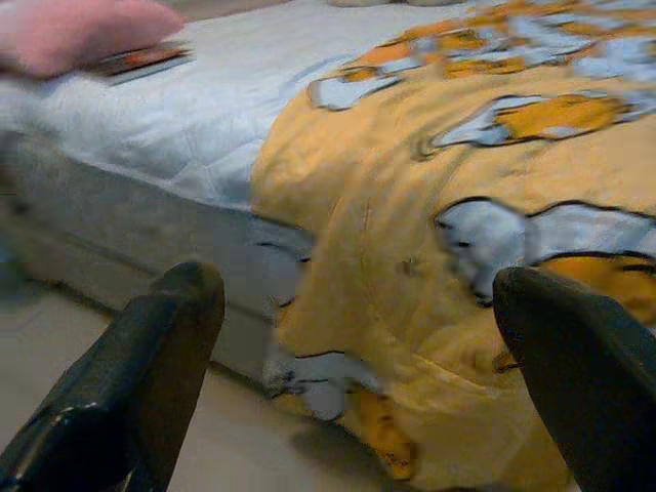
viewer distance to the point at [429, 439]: 48.4 cm
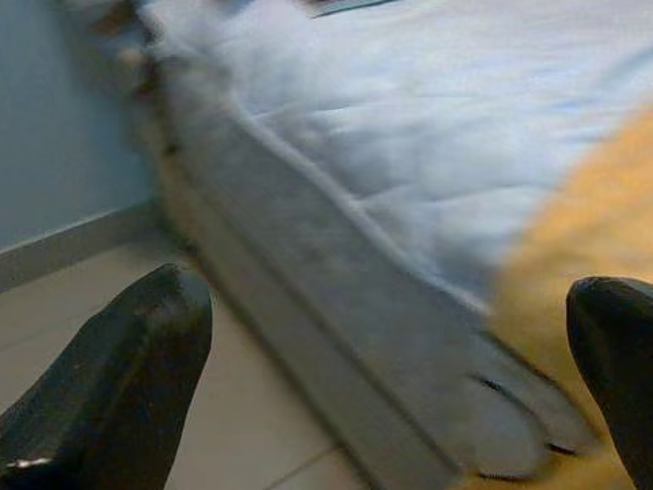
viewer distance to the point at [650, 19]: 58.6 cm
